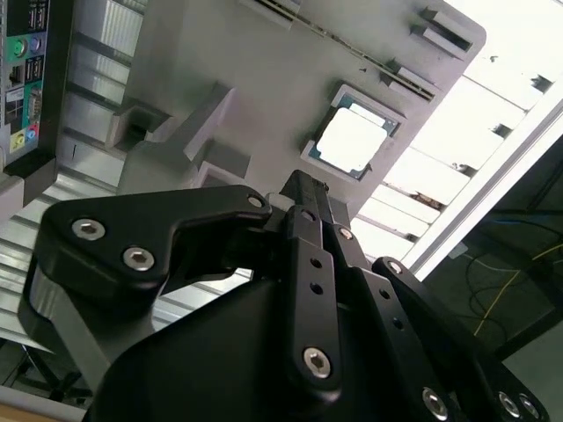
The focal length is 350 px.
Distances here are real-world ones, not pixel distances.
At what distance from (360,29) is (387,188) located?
13.2 centimetres

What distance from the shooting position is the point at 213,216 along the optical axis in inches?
3.84

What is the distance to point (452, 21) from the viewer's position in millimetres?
211

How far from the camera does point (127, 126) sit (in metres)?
0.263

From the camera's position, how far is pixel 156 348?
0.061 meters

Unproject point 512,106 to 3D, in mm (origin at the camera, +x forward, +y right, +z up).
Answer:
(266, 179, 78)

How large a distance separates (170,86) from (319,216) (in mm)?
190

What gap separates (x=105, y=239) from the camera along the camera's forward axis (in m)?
0.072

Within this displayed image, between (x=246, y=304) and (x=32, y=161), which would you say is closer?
(x=246, y=304)

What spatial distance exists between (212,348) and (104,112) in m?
0.276

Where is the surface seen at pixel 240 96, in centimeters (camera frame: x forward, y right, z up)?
(26.5, -3.0, 8.5)

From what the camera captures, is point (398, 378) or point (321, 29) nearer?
point (398, 378)

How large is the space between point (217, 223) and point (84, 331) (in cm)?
4.3

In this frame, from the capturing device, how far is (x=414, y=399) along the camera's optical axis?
0.064 metres

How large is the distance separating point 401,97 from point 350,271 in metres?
0.197

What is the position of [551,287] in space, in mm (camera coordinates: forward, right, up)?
(1243, 978, -284)

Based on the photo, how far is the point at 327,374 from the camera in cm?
6.3

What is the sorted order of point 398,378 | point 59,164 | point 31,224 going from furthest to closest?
point 31,224
point 59,164
point 398,378

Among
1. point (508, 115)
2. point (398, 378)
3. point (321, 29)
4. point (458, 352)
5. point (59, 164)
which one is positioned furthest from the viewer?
point (59, 164)

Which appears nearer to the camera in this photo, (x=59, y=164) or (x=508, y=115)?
(x=508, y=115)

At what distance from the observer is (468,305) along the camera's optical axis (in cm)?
148.2

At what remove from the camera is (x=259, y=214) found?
0.110 meters

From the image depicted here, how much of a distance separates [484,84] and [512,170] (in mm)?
82
